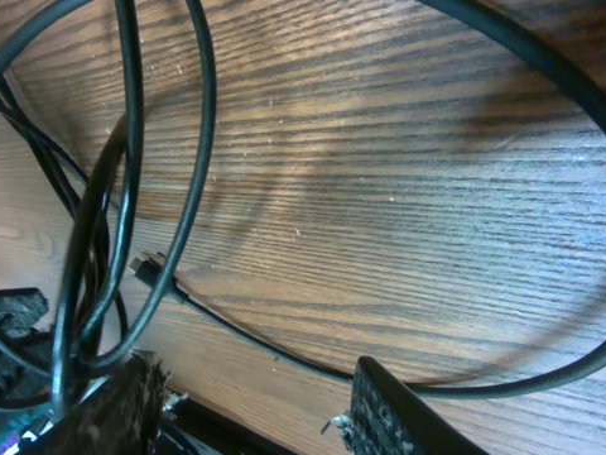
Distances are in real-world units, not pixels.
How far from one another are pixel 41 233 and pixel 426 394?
0.316m

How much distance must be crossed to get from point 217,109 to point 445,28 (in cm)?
7.4

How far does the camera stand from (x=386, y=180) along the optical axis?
0.395 ft

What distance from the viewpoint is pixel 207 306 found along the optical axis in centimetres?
23.9

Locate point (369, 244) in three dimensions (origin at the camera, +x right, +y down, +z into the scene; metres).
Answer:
(0.022, 0.006, 0.140)

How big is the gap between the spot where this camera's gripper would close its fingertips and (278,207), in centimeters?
7.1

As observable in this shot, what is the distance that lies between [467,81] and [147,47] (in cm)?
10.1

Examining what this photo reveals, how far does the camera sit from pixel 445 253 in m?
0.127

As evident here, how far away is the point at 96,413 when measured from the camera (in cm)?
6.3

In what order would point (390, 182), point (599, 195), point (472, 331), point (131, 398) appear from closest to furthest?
point (131, 398) → point (599, 195) → point (390, 182) → point (472, 331)

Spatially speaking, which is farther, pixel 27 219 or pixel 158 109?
pixel 27 219

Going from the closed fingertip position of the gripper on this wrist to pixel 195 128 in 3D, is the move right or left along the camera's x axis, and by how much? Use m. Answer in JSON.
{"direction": "left", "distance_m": 0.030}

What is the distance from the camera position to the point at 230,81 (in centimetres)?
12.5

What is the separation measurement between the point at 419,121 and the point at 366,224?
1.59 inches

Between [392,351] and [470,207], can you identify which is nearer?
[470,207]

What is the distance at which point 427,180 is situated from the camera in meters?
0.114

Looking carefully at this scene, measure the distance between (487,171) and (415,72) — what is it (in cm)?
3.0

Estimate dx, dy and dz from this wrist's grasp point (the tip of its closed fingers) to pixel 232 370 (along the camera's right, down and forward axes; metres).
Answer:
(-0.040, 0.066, 0.190)

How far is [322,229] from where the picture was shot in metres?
0.147

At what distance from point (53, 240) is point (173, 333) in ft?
0.421

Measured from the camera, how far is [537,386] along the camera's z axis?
13.9cm

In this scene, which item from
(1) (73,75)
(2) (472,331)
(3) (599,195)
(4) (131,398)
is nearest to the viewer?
(4) (131,398)

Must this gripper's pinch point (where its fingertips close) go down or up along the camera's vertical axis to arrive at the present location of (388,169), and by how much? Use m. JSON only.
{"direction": "up", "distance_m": 0.051}

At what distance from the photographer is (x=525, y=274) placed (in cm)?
11.8

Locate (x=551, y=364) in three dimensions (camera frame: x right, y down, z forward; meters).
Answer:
(0.076, 0.042, 0.134)

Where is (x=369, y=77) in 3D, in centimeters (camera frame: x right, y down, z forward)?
(1.6, -3.7, 10.3)

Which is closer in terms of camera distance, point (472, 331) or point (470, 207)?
point (470, 207)
